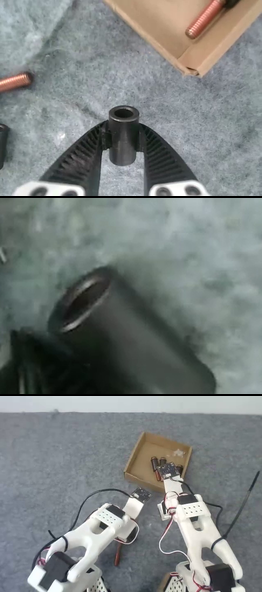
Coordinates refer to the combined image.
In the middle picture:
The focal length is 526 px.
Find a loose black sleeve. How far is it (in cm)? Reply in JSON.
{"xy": [131, 345], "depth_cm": 10.5}
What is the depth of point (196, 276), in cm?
11.1
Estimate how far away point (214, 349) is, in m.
0.118
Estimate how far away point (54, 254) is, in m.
0.108
